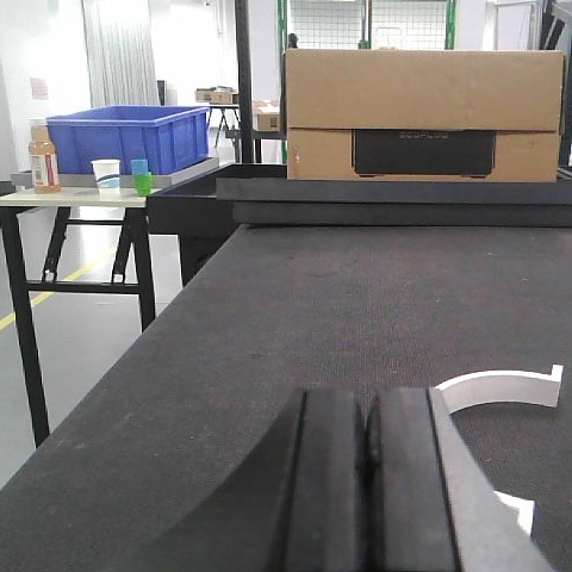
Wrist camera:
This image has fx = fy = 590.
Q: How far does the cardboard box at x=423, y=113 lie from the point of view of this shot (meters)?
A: I'd say 0.994 meters.
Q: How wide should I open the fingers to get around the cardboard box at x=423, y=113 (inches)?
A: Probably around 8.5 inches.
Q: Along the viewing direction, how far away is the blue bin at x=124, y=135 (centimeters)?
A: 158.5 centimeters from the camera.
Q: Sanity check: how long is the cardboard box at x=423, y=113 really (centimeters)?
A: Roughly 46.5 centimeters.
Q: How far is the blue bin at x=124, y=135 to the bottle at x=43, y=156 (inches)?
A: Best guess: 8.1 inches.
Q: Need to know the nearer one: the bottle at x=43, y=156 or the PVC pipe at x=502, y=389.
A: That's the PVC pipe.
